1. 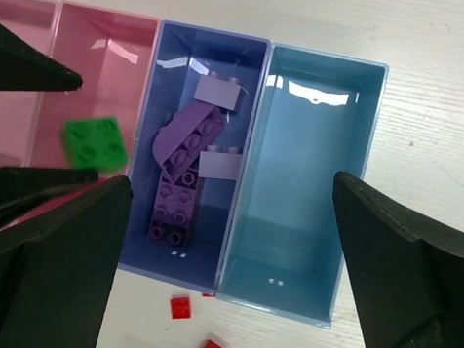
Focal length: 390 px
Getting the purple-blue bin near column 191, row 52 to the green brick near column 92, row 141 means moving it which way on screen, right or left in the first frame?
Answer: left
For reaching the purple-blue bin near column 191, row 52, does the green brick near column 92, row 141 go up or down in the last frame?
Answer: up
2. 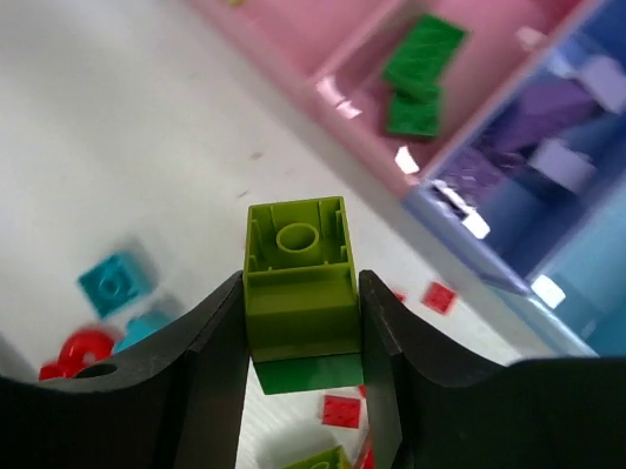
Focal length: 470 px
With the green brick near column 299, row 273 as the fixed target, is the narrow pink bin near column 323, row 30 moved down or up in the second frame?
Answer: down
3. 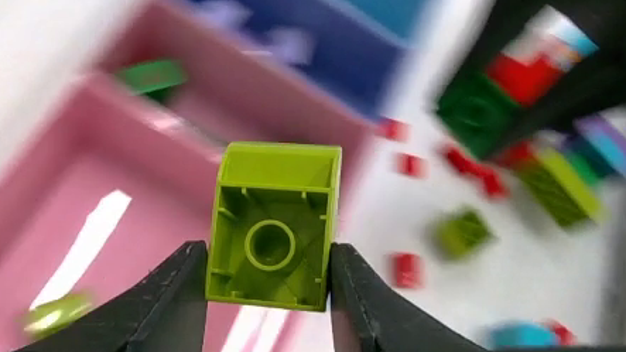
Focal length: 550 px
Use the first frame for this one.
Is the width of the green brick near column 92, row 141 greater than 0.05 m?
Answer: no
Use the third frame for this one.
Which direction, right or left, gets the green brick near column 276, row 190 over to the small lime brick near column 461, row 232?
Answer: right
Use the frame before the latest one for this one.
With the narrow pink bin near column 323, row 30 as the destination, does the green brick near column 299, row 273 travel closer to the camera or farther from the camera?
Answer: farther
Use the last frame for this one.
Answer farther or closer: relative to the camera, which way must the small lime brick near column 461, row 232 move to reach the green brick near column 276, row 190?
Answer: closer
